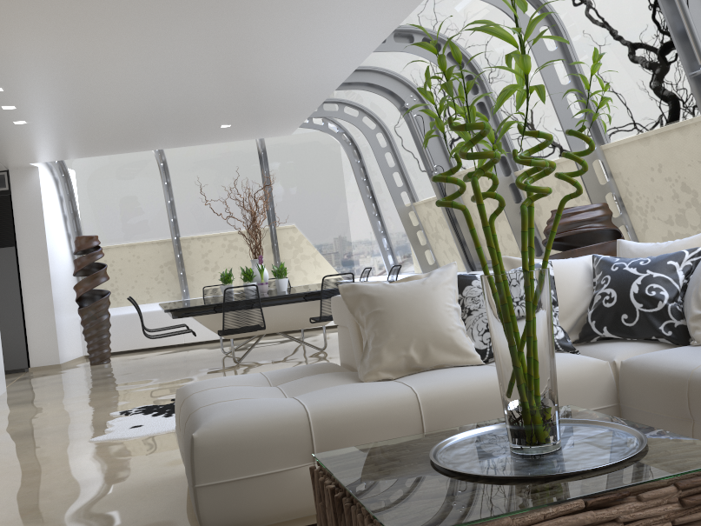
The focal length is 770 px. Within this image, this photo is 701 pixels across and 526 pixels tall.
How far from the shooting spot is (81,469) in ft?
15.1

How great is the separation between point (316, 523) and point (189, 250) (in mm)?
9766

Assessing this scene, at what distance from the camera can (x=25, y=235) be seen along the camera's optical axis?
36.7 ft

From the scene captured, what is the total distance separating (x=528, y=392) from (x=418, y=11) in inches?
220

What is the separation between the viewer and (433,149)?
9160mm

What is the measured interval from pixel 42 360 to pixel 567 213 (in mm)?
8486

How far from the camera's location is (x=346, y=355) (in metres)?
4.26

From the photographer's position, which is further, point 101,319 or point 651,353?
point 101,319

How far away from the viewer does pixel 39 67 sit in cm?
636

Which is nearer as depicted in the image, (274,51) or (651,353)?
(651,353)

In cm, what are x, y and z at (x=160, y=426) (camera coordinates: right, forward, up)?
(-136, 560, -117)

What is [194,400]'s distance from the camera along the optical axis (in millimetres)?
3618

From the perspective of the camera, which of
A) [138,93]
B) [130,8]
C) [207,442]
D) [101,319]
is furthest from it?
[101,319]

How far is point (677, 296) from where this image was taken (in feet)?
11.7

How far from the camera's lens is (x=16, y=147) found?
9.59m

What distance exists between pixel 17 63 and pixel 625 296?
5.03 m

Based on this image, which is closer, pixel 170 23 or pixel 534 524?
pixel 534 524

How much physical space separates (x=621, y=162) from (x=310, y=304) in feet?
12.6

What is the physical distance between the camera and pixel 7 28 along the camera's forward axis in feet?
17.6

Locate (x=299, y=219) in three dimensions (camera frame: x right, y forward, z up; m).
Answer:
(-0.83, 12.48, 0.70)

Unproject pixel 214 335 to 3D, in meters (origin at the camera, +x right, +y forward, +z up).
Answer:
(-2.14, 12.22, -1.13)

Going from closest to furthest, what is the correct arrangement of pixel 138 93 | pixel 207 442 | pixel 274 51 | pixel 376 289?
pixel 207 442
pixel 376 289
pixel 274 51
pixel 138 93

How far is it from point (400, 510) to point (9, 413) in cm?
639
